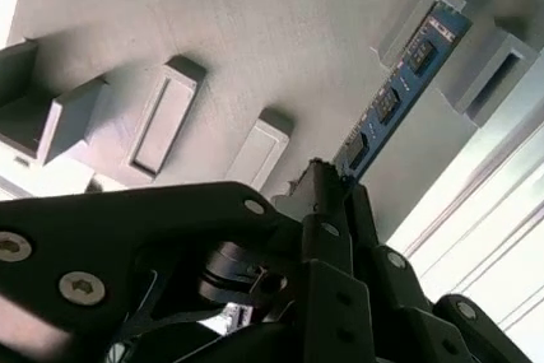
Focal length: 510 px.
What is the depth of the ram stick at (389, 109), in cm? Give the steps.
Real size ≈ 5.6 cm
Opposite edges: (347, 174), (455, 9)
Apparent size = √((455 − 347)² + (174 − 9)²) = 197 px
Depth = focal length × real size / apparent size = 510 × 5.6 / 197 = 14.5 cm
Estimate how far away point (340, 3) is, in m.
0.21
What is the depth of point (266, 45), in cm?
22.2
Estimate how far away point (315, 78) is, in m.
0.23
